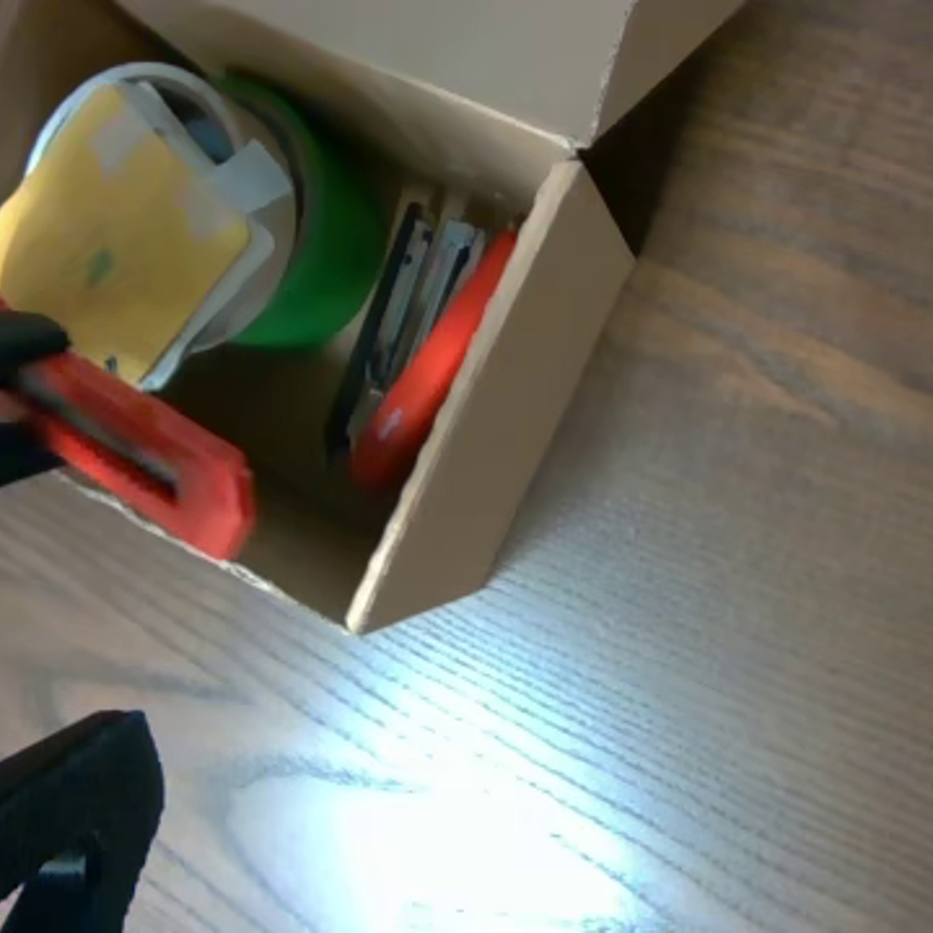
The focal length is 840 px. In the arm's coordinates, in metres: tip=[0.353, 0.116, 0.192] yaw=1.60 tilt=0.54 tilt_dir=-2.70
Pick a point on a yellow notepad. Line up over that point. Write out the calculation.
Yellow notepad: pixel (104, 250)
Going straight down, the gripper lands at: (689, 599)
Gap right in the image ≈ -0.152 m
Gap up in the image ≈ 0.102 m
Image right, in the arm's axes = (cos(yaw), sin(yaw)) = (cos(1.60), sin(1.60)) = (-0.029, 1.000)
Image up, in the arm's axes = (-sin(yaw), cos(yaw)) = (-1.000, -0.029)
Move = gap right × image right + gap up × image up = -0.152 × (-0.029, 1.000) + 0.102 × (-1.000, -0.029) = (-0.098, -0.155) m
New position = tip + move = (0.353, 0.116) + (-0.098, -0.155) = (0.255, -0.039) m
Distance to move = √((-0.098)² + (-0.155)²) = 0.183 m
Lined up already (within 0.02 m)? 0.183 ≥ 0.02, so no
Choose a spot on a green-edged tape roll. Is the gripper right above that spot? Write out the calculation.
Green-edged tape roll: pixel (330, 281)
Going straight down, the gripper lands at: (689, 599)
Gap right in the image ≈ -0.118 m
Gap up in the image ≈ 0.109 m
Image right, in the arm's axes = (cos(yaw), sin(yaw)) = (cos(1.60), sin(1.60)) = (-0.029, 1.000)
Image up, in the arm's axes = (-sin(yaw), cos(yaw)) = (-1.000, -0.029)
Move = gap right × image right + gap up × image up = -0.118 × (-0.029, 1.000) + 0.109 × (-1.000, -0.029) = (-0.106, -0.121) m
New position = tip + move = (0.353, 0.116) + (-0.106, -0.121) = (0.247, -0.005) m
Distance to move = √((-0.106)² + (-0.121)²) = 0.161 m
Lined up (within 0.02 m)? 0.161 ≥ 0.02, so no
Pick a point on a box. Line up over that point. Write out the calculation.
Box: pixel (480, 86)
Going straight down, the gripper lands at: (689, 599)
Gap right in the image ≈ -0.041 m
Gap up in the image ≈ 0.134 m
Image right, in the arm's axes = (cos(yaw), sin(yaw)) = (cos(1.60), sin(1.60)) = (-0.029, 1.000)
Image up, in the arm's axes = (-sin(yaw), cos(yaw)) = (-1.000, -0.029)
Move = gap right × image right + gap up × image up = -0.041 × (-0.029, 1.000) + 0.134 × (-1.000, -0.029) = (-0.133, -0.045) m
New position = tip + move = (0.353, 0.116) + (-0.133, -0.045) = (0.220, 0.071) m
Distance to move = √((-0.133)² + (-0.045)²) = 0.140 m
Lined up already (within 0.02 m)? 0.140 ≥ 0.02, so no
